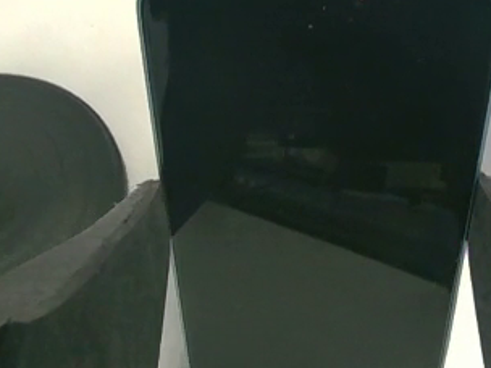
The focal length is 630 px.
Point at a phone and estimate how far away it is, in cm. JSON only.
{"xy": [322, 79], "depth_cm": 12.1}
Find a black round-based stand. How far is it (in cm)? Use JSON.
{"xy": [49, 176], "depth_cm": 25.1}
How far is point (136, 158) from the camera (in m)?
0.274
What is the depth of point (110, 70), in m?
0.291
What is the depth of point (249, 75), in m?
0.122
